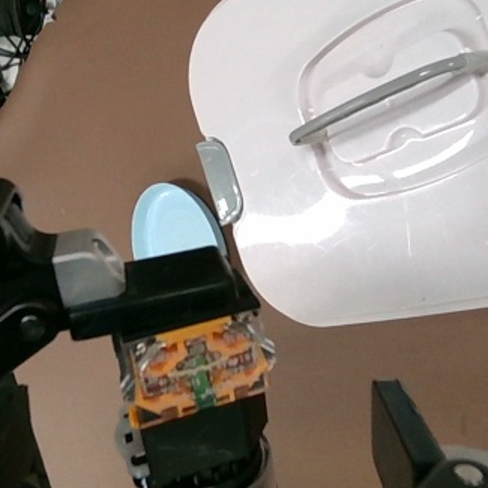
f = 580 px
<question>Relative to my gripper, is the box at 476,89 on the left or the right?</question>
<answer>right</answer>
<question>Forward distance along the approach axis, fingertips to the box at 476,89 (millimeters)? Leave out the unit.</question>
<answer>138</answer>
